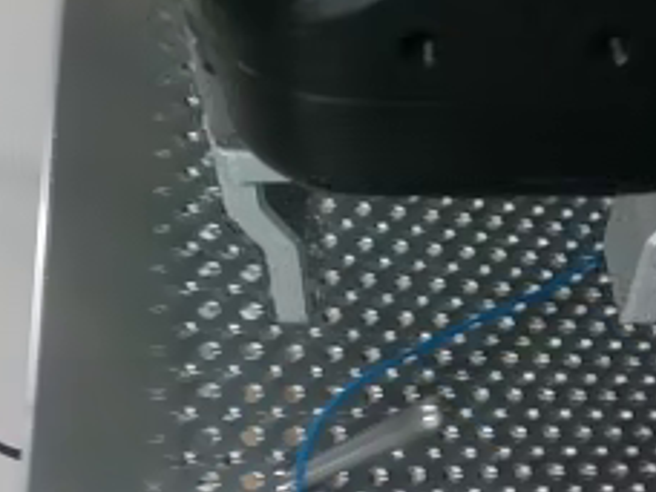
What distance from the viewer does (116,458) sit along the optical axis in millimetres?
380

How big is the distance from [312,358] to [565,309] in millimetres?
154

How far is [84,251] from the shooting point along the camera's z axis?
1.340 feet

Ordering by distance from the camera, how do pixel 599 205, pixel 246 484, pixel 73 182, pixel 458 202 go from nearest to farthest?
pixel 246 484 → pixel 73 182 → pixel 458 202 → pixel 599 205

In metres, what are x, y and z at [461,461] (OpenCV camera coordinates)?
(0.067, 0.108, 0.429)

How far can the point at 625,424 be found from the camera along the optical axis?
1.535 ft

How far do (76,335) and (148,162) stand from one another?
0.092 metres

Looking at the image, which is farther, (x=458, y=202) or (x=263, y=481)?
(x=458, y=202)

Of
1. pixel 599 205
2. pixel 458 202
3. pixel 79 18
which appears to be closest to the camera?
pixel 79 18

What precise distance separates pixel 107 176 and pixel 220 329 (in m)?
0.090

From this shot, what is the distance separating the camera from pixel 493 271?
47.6 centimetres

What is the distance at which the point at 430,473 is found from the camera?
0.422 m

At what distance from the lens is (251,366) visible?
41.3 cm

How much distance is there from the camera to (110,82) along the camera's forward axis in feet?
1.454

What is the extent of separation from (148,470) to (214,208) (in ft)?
0.423

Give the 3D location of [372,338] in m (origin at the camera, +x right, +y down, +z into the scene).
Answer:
(0.022, 0.046, 0.439)

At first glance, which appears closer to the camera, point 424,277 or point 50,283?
point 50,283

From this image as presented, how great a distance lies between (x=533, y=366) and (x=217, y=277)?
0.175 metres

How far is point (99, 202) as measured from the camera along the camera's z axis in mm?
419

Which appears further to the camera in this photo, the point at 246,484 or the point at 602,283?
the point at 602,283

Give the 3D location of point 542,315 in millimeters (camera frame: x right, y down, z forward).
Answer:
(119, 38, 476)

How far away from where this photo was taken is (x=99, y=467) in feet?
1.236

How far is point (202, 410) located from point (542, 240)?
21.8cm
